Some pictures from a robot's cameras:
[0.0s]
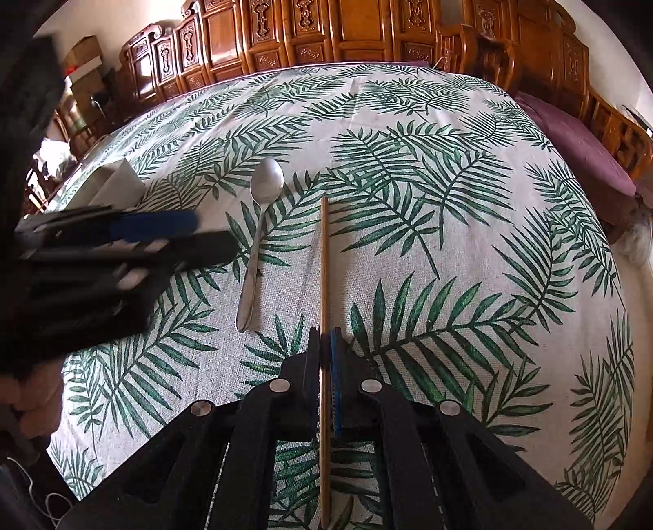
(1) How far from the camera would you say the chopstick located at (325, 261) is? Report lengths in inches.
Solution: 6.0
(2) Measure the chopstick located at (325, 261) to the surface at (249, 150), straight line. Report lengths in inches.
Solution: 6.9
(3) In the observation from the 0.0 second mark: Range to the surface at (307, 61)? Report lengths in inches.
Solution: 33.4
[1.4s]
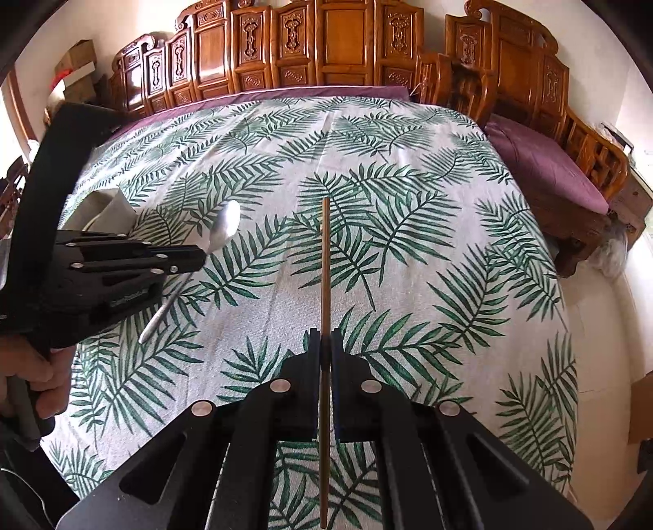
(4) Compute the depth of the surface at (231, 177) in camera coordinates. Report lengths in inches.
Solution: 11.8
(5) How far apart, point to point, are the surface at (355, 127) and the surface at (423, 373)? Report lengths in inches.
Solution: 15.0
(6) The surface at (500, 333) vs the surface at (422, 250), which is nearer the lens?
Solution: surface at (500, 333)
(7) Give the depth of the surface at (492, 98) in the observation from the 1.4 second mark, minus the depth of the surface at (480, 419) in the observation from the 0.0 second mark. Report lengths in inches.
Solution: 12.2
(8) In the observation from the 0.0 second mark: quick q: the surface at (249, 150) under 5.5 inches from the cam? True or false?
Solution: false
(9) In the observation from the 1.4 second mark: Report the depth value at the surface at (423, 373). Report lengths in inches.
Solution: 6.2
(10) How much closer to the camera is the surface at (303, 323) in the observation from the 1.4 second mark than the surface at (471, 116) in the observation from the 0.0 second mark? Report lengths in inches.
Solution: 2.4
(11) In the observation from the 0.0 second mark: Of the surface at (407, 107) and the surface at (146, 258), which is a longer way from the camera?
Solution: surface at (407, 107)
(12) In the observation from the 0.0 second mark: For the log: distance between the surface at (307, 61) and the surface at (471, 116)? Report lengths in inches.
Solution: 40.1
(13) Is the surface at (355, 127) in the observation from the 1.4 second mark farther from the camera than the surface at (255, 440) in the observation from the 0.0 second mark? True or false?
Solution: true
